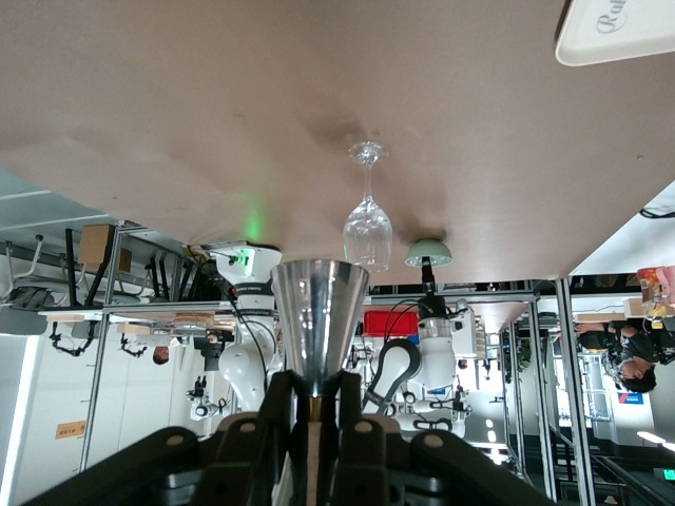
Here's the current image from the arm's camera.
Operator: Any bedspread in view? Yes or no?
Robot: No.
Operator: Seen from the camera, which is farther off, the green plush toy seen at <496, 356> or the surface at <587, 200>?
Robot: I don't see any green plush toy in this image.
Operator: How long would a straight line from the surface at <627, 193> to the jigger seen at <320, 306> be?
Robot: ~36.2 in
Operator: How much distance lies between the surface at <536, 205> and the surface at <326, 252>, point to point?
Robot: About 24.8 in.
